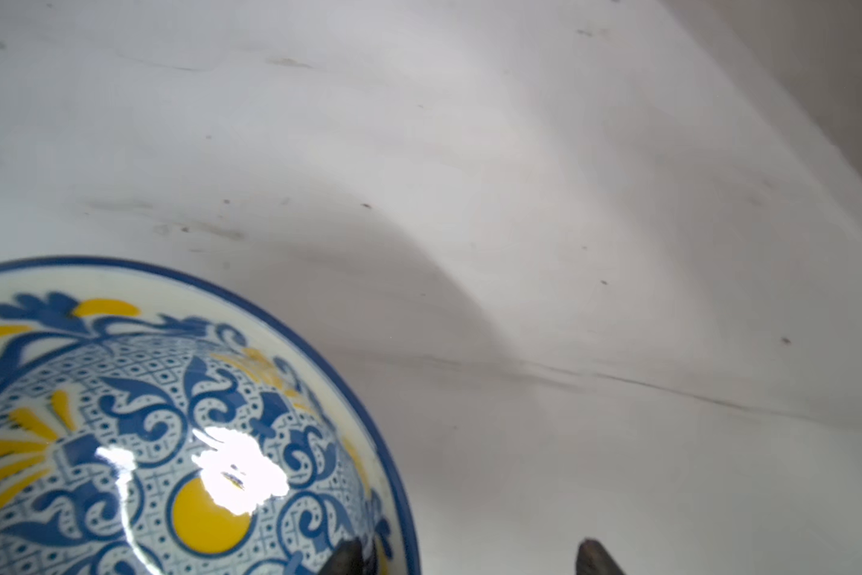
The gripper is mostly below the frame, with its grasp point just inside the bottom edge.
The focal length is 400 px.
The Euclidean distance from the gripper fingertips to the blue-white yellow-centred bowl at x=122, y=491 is 0.097 metres.
